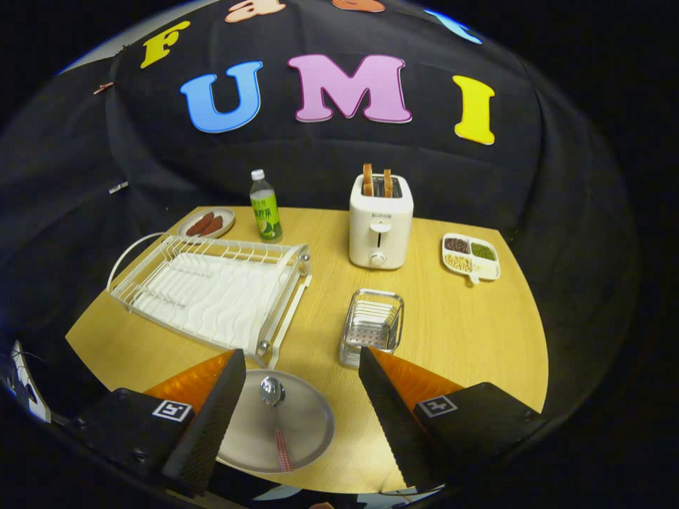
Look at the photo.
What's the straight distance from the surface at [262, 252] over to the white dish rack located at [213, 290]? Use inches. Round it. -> 6
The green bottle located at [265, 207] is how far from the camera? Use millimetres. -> 503
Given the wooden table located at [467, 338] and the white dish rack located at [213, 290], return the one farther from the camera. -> white dish rack
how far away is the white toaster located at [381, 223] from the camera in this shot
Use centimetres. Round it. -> 41
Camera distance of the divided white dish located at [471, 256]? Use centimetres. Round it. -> 46
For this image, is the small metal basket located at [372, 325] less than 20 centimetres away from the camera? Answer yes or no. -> No.
